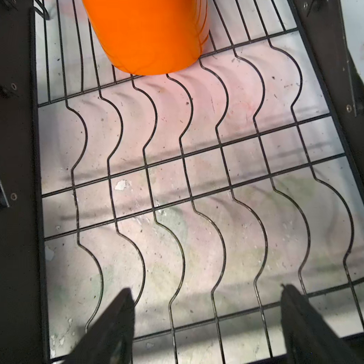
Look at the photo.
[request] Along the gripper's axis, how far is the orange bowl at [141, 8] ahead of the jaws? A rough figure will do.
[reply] 16 cm.
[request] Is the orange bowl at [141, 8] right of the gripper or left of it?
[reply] Left.
